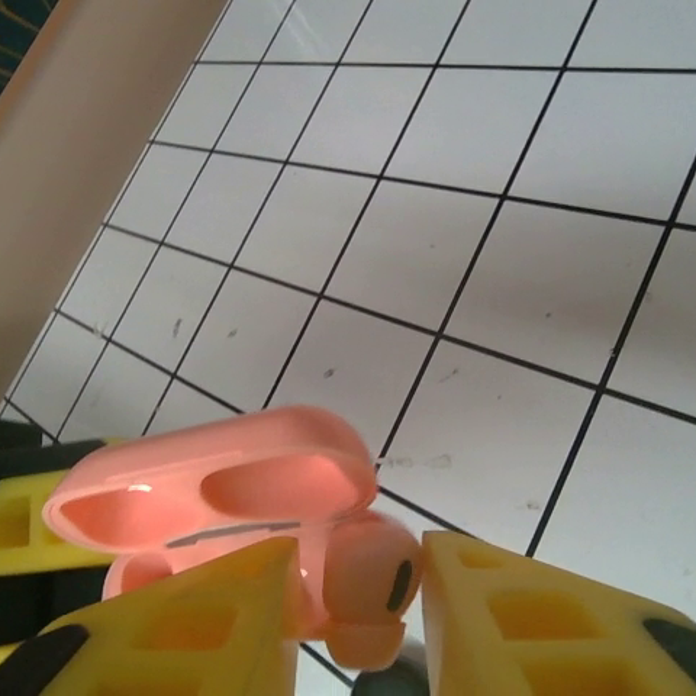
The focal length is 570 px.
Is the salmon-pink charging case located at (170, 500)'s pixel x-coordinate less than half the image width?
yes

Looking through the wrist camera, on which side of the gripper would you not find the white tile located at (618, 138): left or right?
left

In the camera image, does the white tile located at (618, 138) fail to be on the gripper's left?
yes

If we cropped this photo down to only its left half, would the part of the salmon-pink charging case located at (170, 500) still be in it?
yes

